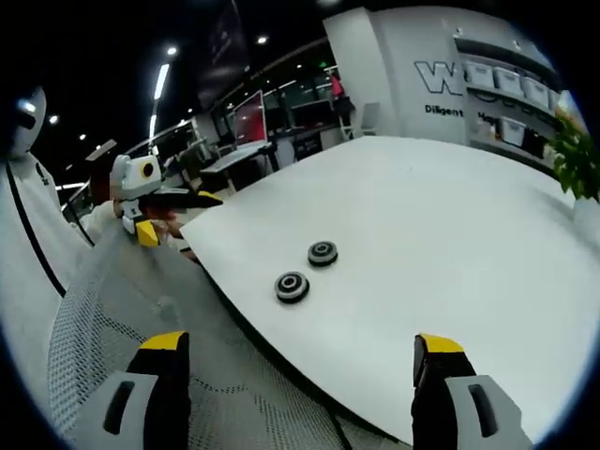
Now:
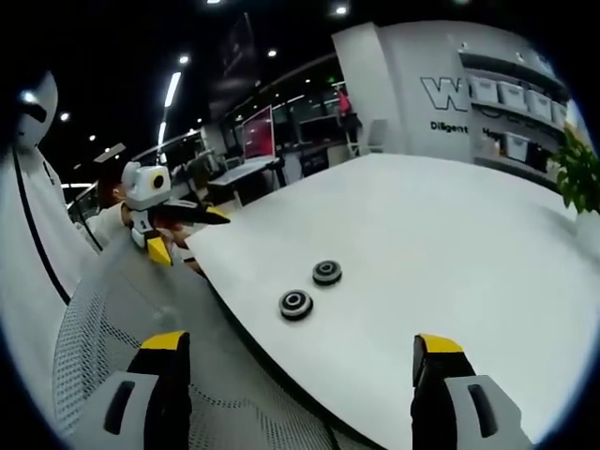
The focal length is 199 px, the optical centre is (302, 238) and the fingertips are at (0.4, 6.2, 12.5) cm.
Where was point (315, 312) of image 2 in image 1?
[312, 294]
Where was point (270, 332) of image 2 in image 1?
[267, 316]
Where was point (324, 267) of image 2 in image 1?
[320, 248]
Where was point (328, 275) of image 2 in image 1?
[324, 256]
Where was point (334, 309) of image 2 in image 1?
[330, 292]
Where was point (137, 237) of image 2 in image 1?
[127, 224]
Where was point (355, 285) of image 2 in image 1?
[351, 266]
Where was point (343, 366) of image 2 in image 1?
[342, 349]
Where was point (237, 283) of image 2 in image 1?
[232, 268]
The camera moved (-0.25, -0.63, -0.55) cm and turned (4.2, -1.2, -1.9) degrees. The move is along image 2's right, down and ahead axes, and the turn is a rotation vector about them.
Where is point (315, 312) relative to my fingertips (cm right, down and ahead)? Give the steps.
Same point in image 1: (312, 294)
Lens distortion: small
With the camera's turn undone = (312, 294) rotated by (-4.2, 1.2, 1.9) degrees = (314, 311)
Disparity in x = 314 - 315 = -1 px, too small to triangulate
Depth: about 24.5 cm
Right of the camera: about 1.7 cm
Down from the camera: about 9.7 cm
Offset = (right, down, depth) - fingertips = (1.7, 9.7, 24.5) - (0.4, 6.2, 12.5) = (1.3, 3.5, 12.0) cm
If I closed now, would that point be between the fingertips? no
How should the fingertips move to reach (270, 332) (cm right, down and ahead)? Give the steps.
Same point in image 1: (267, 316)
Lens distortion: small
With the camera's turn undone = (267, 316) rotated by (-4.2, 1.2, 1.9) degrees = (267, 332)
Disparity in x = 267 - 270 = -3 px, too small to triangulate
Depth: about 22.9 cm
Right of the camera: about -4.1 cm
Down from the camera: about 11.9 cm
Offset = (right, down, depth) - fingertips = (-4.1, 11.9, 22.9) - (0.4, 6.2, 12.5) = (-4.5, 5.7, 10.4) cm
If I closed now, would that point be between the fingertips? no
